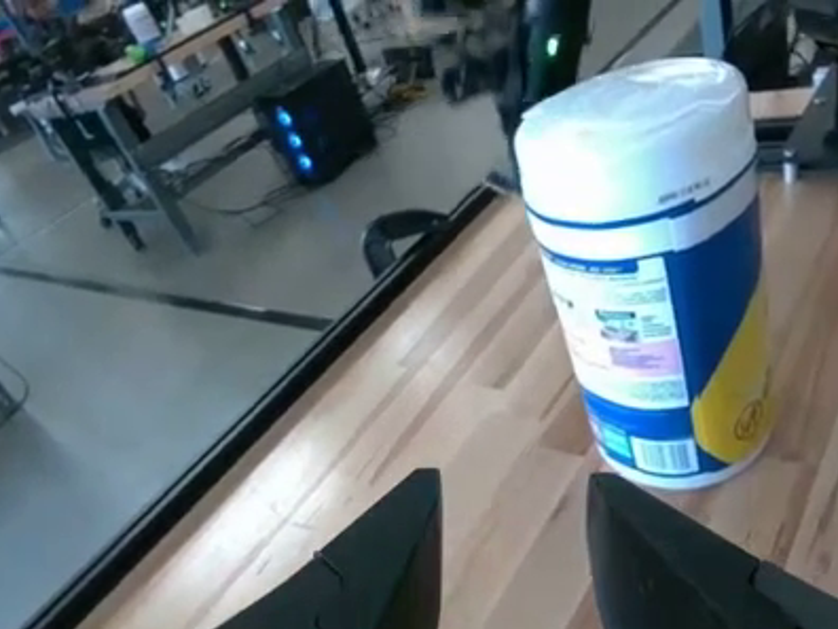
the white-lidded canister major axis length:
8.9in
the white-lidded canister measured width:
4.0in
